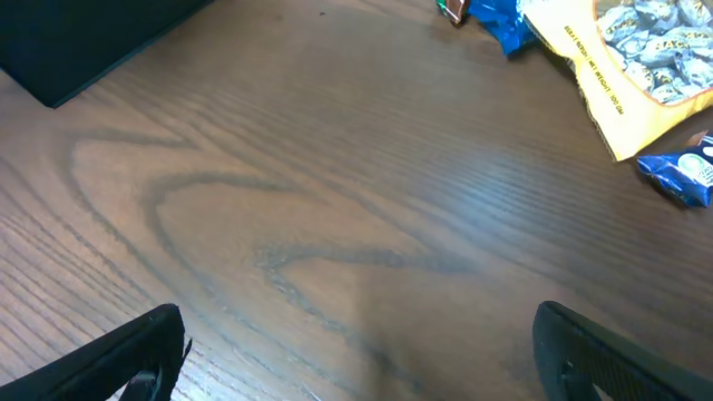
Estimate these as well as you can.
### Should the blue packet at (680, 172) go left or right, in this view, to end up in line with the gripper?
left

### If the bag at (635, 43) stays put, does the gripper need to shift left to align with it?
No

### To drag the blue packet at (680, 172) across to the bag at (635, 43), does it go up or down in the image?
up

